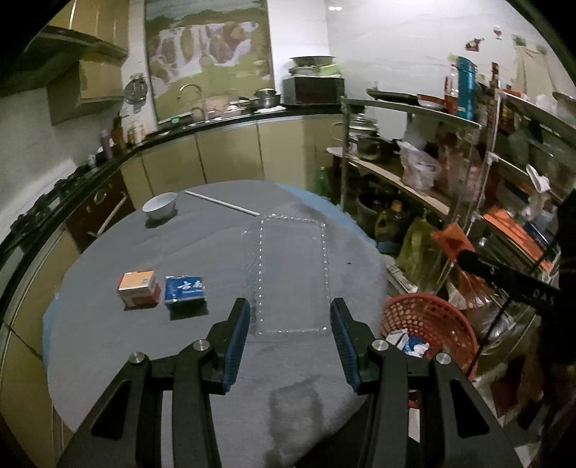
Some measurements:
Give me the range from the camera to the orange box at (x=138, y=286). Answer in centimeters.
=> Approx. 34 cm.
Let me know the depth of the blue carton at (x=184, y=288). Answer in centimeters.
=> Approx. 34 cm.
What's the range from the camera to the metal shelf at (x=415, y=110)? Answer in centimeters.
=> Approx. 52 cm.
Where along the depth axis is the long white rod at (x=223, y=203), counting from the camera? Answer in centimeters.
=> Approx. 65 cm.
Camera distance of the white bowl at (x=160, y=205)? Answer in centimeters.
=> Approx. 62 cm.
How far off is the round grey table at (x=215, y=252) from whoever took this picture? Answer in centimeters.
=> Approx. 47 cm.
